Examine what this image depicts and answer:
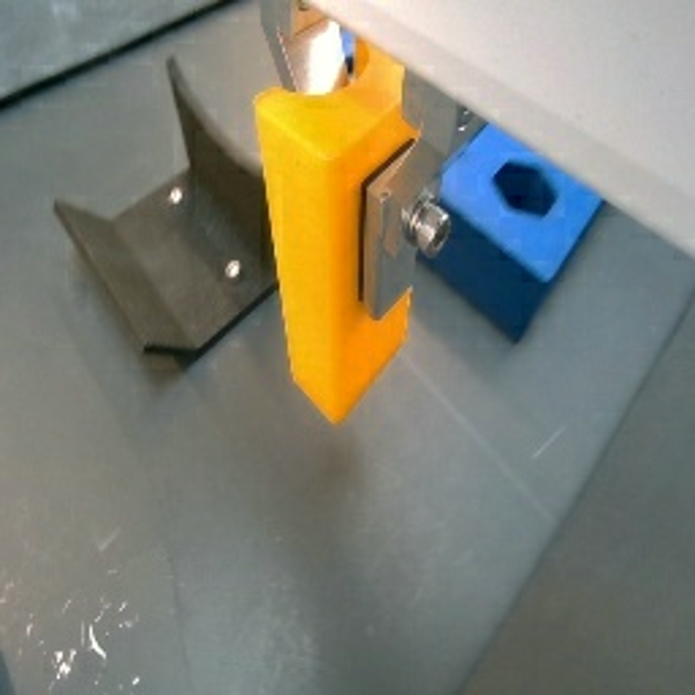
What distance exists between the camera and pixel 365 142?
0.12 metres

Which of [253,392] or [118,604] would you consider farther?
[253,392]

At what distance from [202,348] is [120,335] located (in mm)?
59

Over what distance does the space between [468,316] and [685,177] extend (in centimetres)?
24.6

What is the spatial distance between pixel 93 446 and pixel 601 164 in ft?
0.89

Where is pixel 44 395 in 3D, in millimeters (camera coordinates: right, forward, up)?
(-184, 262, -22)

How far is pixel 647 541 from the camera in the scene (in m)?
0.20

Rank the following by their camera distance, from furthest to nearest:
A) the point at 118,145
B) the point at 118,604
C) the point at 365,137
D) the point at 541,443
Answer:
the point at 118,145, the point at 541,443, the point at 118,604, the point at 365,137

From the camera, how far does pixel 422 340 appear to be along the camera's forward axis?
290mm

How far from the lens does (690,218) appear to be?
0.194ft

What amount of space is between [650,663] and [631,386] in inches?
6.11

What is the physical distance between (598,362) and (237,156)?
26.4 cm

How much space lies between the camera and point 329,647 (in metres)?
0.21

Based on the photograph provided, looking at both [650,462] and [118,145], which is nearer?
[650,462]

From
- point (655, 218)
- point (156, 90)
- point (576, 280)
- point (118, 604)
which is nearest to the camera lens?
point (655, 218)

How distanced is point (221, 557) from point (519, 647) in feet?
0.50

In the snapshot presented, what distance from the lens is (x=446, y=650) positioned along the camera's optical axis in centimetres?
21.1

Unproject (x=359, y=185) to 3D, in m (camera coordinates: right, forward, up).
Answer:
(0.006, 0.121, 0.035)

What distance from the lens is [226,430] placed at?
0.26 meters

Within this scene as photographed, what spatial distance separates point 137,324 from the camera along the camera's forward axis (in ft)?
0.80

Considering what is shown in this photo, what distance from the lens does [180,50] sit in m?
0.43

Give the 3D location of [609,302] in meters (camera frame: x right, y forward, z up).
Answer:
(0.199, 0.310, 0.025)
